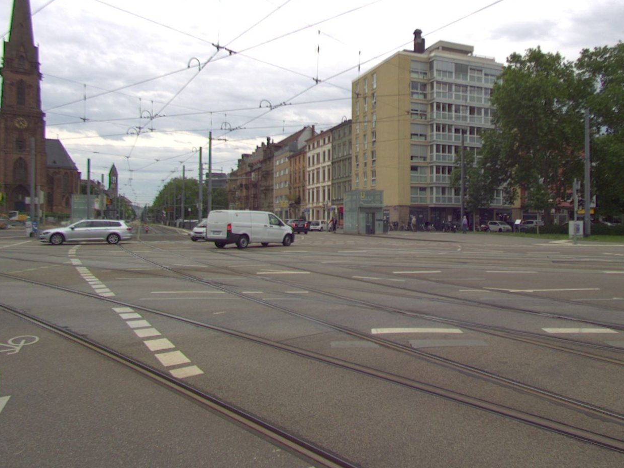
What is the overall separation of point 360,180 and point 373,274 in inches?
2457

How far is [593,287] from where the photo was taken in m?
10.2

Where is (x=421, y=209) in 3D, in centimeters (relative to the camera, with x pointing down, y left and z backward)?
(-305, -1457, -6533)

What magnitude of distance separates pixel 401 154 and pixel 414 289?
5551 cm

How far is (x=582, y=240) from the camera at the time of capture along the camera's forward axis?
121 feet

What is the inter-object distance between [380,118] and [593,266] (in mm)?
55384

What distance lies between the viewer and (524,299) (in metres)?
8.84

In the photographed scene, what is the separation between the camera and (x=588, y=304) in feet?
27.3

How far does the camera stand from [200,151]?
55.9m

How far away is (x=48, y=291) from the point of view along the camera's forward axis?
1084 centimetres

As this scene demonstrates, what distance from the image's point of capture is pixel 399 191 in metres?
64.1

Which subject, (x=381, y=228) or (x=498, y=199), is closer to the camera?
(x=381, y=228)

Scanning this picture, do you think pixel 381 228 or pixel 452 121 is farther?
pixel 452 121

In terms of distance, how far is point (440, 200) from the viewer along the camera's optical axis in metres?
64.6

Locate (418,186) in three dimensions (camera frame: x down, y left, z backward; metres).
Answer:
(-6.06, -13.99, -64.97)

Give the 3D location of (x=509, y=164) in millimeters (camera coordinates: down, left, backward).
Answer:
(-8904, -25889, -63687)

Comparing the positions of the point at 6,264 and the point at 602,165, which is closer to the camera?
the point at 6,264

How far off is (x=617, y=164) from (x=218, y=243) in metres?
41.3

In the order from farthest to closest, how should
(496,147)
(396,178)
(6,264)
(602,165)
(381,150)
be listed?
(381,150) → (396,178) → (496,147) → (602,165) → (6,264)

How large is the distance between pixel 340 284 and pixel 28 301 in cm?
595

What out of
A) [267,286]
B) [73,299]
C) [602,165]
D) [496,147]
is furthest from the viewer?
[496,147]

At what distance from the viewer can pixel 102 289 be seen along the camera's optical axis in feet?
35.6

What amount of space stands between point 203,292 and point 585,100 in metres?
50.6
